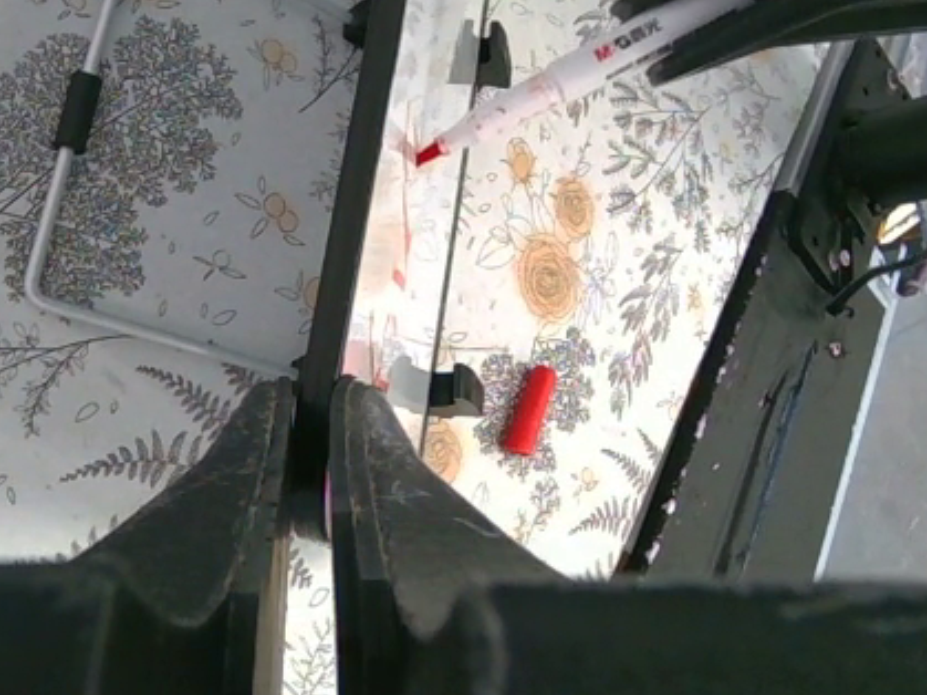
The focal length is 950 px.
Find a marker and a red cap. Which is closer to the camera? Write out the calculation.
Marker: pixel (633, 43), depth ~ 20.4 cm
Red cap: pixel (536, 388), depth ~ 41.0 cm
Depths: 20.4 < 41.0
Closer: marker
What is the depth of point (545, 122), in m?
0.452
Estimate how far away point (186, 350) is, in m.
0.325
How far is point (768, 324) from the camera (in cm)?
53.2
